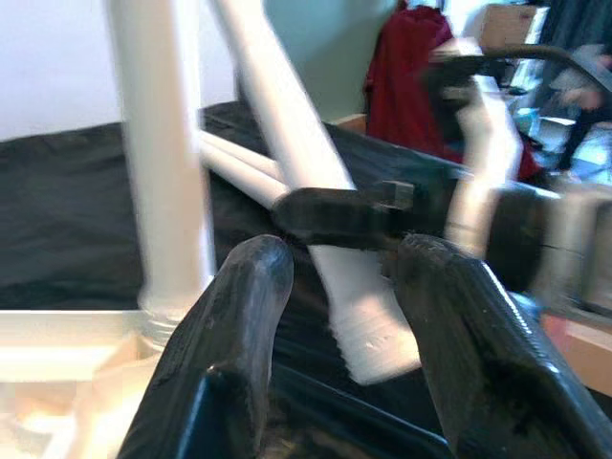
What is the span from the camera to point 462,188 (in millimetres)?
164

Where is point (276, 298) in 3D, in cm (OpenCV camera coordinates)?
(-0.8, 1.5, 8.3)

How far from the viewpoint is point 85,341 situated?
24.9cm

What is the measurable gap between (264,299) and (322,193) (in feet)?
0.317

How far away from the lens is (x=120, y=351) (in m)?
0.240

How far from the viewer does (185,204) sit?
0.683 feet

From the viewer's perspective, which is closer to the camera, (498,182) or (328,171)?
(498,182)

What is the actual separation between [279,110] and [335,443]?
0.199m

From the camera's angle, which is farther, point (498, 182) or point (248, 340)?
point (498, 182)

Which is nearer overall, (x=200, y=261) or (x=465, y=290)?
(x=465, y=290)

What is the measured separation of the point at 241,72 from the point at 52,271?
0.232 metres

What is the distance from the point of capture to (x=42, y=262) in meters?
0.325

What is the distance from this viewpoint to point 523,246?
0.158 metres

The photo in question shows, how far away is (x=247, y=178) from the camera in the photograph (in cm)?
44.2

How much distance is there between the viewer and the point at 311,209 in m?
0.166

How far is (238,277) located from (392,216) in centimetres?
10.0

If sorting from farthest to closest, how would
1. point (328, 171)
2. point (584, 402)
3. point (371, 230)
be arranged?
point (328, 171), point (371, 230), point (584, 402)

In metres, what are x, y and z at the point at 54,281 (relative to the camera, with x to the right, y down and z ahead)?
(-0.210, 0.043, 0.308)

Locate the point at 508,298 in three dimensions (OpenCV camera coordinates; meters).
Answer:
(0.034, 0.012, 0.066)

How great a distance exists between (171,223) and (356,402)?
0.158 meters

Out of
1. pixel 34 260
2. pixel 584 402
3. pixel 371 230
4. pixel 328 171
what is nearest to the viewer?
pixel 584 402

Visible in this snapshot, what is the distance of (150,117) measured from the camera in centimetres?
17.9

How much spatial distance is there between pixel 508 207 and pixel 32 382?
10.83 inches
